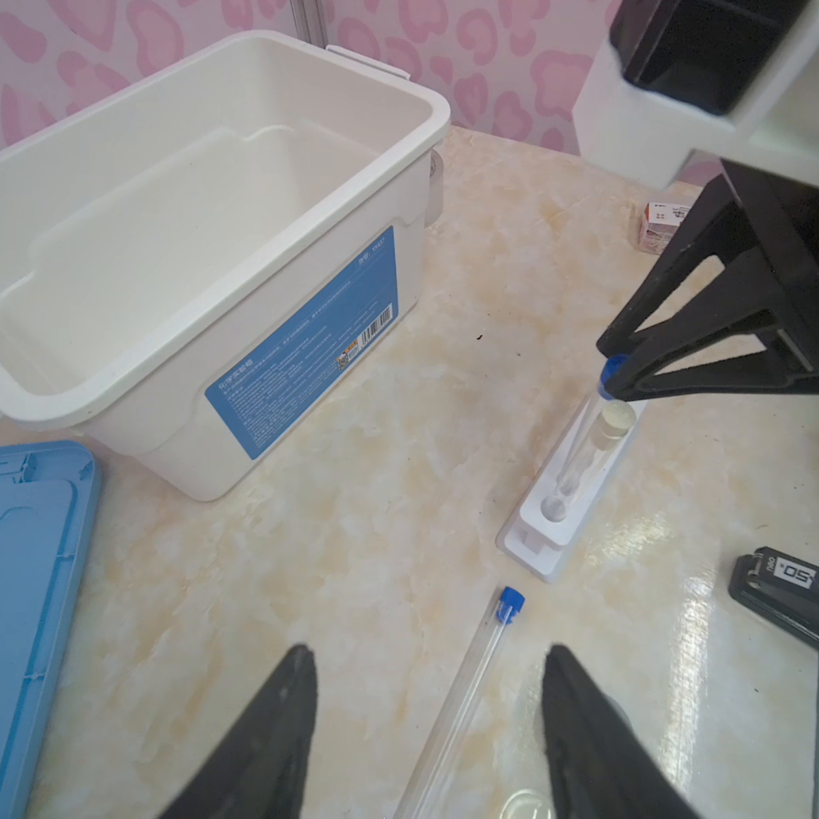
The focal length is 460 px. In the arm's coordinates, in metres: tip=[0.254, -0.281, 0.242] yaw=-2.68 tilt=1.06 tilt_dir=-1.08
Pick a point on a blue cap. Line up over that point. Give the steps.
Blue cap: at (512, 601)
Spot straight below the gripper: (435, 715)
Gap right in the image ≈ 0.053 m
Gap up in the image ≈ 0.060 m
Image right, in the arm's axes = (cos(yaw), sin(yaw)) = (cos(-2.68), sin(-2.68)) = (-0.895, -0.445)
Image up, in the arm's axes = (-sin(yaw), cos(yaw)) = (0.445, -0.895)
Move = gap right × image right + gap up × image up = 0.053 × (-0.895, -0.445) + 0.060 × (0.445, -0.895) = (-0.021, -0.077) m
New position = tip + move = (0.254, -0.281) + (-0.021, -0.077) = (0.233, -0.358) m
Distance to move = √((-0.021)² + (-0.077)²) = 0.080 m
Already lined up (within 0.02 m)? 0.080 ≥ 0.02, so no
